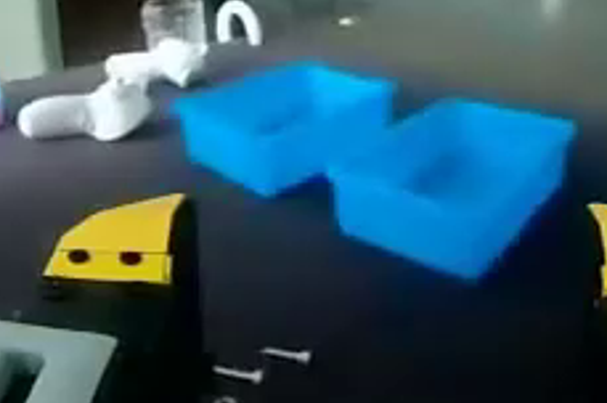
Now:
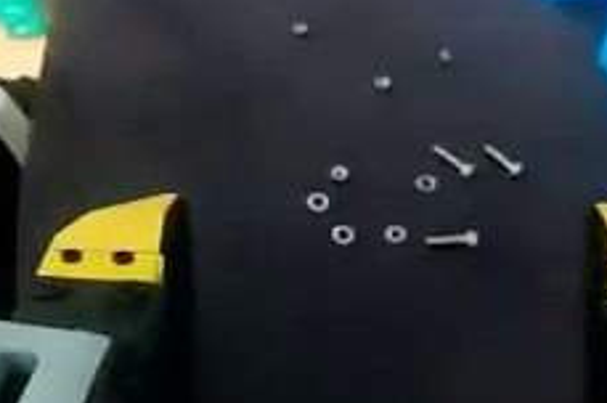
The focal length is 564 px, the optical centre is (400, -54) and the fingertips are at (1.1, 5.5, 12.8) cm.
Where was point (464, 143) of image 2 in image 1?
[241, 355]
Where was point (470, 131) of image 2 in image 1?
[242, 346]
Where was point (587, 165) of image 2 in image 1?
[379, 321]
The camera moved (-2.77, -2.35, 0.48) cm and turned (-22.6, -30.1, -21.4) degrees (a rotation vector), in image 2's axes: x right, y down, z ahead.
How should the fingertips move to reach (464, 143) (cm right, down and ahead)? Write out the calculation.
Match in image 1: (241, 355)
Lens distortion: too large to triangulate
Depth by eye ≈ 29.4 cm
Right of the camera ≈ 3.5 cm
Down from the camera ≈ 10.8 cm
From the fingertips = (right, down, depth) - fingertips = (3.5, 10.8, 29.4) - (1.1, 5.5, 12.8) = (2.4, 5.3, 16.6) cm
Between the fingers? no
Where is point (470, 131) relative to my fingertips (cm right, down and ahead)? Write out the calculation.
Match in image 1: (242, 346)
Lens distortion: too large to triangulate
Depth by eye ≈ 30.3 cm
Right of the camera ≈ 3.9 cm
Down from the camera ≈ 10.4 cm
From the fingertips = (right, down, depth) - fingertips = (3.9, 10.4, 30.3) - (1.1, 5.5, 12.8) = (2.8, 4.9, 17.5) cm
Between the fingers? no
